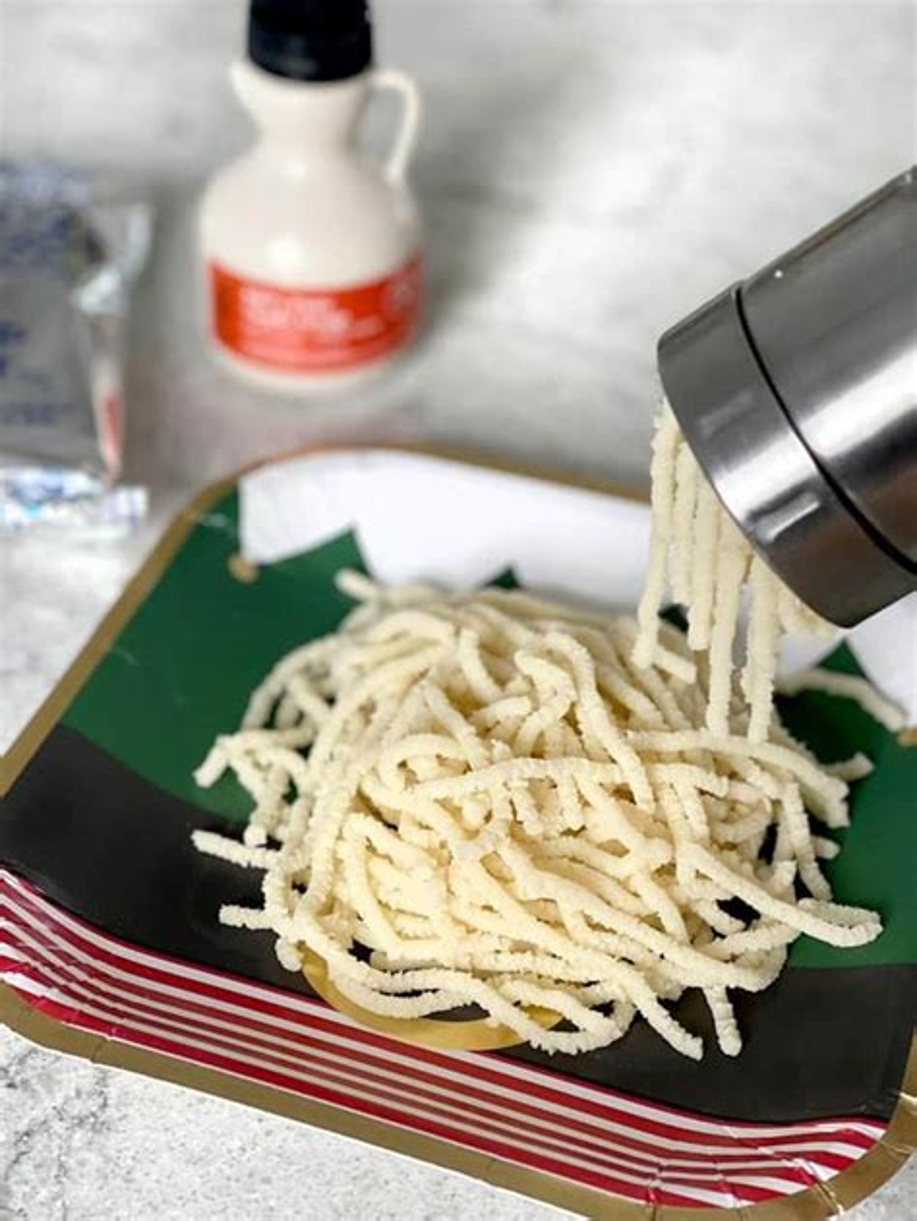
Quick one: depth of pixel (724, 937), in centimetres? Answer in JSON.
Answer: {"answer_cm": 72.3}
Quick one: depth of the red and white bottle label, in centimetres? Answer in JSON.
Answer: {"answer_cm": 87.9}
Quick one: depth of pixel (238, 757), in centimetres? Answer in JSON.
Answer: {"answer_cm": 76.1}
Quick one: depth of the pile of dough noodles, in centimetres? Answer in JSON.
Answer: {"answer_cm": 72.8}
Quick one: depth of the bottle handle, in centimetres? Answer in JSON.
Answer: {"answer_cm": 89.5}
